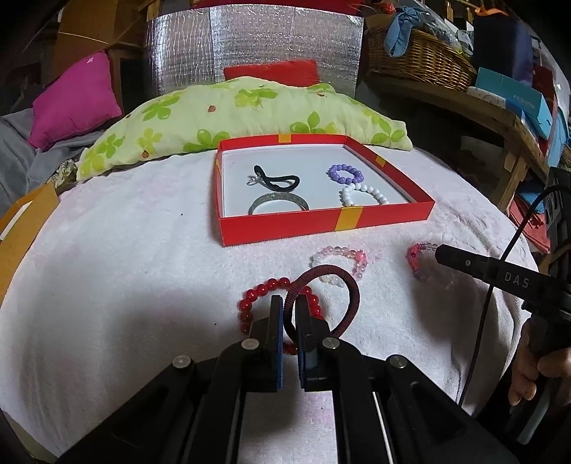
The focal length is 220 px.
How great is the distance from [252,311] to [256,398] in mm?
66

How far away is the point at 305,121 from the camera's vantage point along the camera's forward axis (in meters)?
0.43

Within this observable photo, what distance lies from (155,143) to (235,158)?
0.20 metres

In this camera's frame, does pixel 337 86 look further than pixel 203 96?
Yes

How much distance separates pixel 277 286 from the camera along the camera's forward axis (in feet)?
0.56

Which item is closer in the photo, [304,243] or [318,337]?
[318,337]

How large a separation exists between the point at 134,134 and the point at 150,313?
43.1 cm

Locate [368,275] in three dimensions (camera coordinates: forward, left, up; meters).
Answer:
(0.185, -0.075, -0.027)

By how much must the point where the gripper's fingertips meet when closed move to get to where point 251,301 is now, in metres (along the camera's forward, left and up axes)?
(0.031, 0.025, -0.008)

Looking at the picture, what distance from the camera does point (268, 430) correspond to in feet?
0.32

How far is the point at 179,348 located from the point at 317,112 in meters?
0.50

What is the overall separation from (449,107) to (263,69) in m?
0.75

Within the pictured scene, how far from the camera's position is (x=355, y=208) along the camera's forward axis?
0.21m

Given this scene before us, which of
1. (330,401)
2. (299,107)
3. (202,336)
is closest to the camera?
(330,401)

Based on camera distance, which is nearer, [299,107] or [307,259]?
[307,259]

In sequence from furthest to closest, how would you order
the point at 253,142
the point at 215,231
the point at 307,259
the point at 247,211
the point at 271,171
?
1. the point at 253,142
2. the point at 271,171
3. the point at 247,211
4. the point at 215,231
5. the point at 307,259

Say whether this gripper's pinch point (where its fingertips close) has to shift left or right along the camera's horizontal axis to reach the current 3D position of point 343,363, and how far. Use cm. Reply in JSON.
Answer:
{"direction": "right", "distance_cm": 1.9}

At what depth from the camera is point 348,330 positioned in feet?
0.48

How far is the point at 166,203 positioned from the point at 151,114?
30.0 centimetres

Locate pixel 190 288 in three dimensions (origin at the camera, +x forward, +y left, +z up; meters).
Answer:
(0.168, 0.079, -0.036)

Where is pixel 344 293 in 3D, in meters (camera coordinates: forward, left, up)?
(0.171, -0.048, -0.040)

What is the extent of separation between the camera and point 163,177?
0.32 metres

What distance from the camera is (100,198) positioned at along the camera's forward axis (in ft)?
0.91

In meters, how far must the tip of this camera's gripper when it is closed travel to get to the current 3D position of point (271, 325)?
0.04

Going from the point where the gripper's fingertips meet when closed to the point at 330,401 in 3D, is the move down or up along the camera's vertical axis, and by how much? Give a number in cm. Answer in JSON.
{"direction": "down", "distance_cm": 6.6}

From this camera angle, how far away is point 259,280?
17.9 cm

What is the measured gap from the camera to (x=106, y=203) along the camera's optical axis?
0.26 metres
